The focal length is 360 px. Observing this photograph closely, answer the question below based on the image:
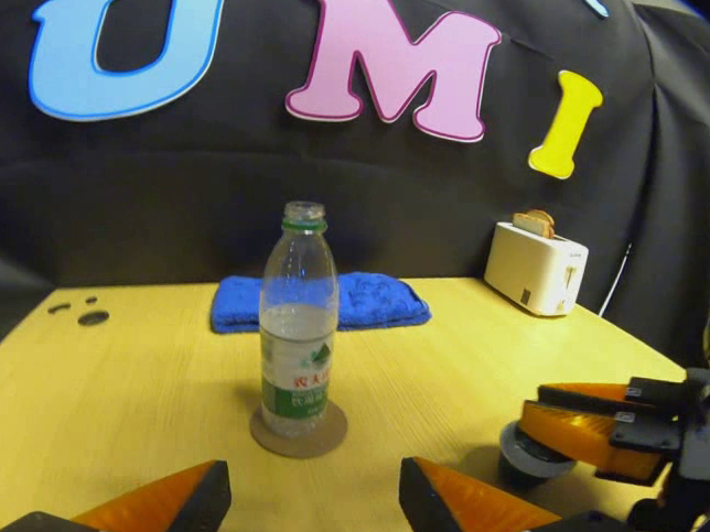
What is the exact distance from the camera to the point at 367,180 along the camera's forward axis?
0.541 metres

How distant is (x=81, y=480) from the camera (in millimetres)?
171

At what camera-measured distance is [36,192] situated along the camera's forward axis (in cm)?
35.4

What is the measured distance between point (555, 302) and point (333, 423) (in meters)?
0.483

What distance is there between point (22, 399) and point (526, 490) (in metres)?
0.532

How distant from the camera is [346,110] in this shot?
18.30 inches

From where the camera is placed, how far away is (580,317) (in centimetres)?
61.2

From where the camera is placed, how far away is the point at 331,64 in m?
0.421

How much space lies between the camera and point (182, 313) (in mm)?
462

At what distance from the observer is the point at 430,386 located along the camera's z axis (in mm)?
377

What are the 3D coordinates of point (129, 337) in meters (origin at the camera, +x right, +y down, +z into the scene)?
(-0.294, 0.101, 0.385)

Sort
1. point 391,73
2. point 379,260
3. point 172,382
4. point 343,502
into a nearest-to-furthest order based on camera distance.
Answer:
point 343,502 < point 172,382 < point 391,73 < point 379,260

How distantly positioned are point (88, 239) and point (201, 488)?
506mm

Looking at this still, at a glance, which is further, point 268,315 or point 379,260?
point 379,260

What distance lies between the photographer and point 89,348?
1.136 ft

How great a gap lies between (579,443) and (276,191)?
0.498 metres

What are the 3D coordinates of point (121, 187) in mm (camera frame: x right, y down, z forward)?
(-326, -139, 415)

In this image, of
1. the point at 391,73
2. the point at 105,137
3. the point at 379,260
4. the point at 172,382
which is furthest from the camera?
the point at 379,260

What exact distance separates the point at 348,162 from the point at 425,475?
482 millimetres

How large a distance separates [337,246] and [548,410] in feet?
1.422

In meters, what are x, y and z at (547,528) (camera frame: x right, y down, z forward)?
(0.063, 0.086, 0.066)

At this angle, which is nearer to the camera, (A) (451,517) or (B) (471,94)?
(A) (451,517)
